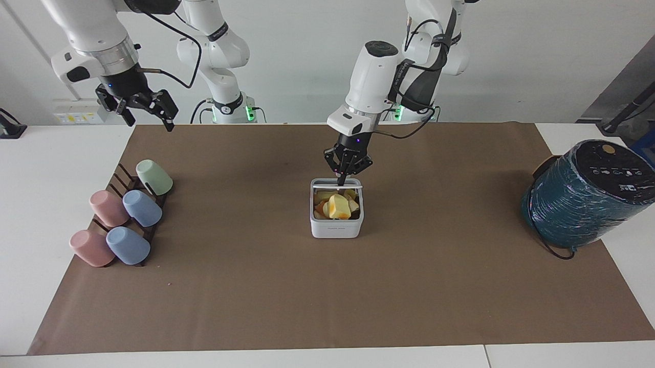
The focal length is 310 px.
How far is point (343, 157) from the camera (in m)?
0.763
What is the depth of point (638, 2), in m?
1.542
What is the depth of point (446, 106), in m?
2.029
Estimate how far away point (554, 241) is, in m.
0.941
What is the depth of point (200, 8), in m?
0.970
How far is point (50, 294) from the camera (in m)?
0.841
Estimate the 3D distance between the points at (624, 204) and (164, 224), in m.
1.241
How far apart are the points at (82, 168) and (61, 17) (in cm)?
80.3
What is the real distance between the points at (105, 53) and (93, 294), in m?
0.664
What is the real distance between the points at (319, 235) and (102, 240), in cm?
57.4
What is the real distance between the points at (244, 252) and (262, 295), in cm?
14.3
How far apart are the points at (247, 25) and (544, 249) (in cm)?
155.3
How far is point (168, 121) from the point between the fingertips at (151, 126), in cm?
6.1
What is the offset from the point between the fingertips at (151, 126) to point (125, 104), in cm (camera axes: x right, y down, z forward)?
-0.9, -3.1, -7.9
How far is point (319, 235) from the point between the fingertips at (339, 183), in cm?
18.5
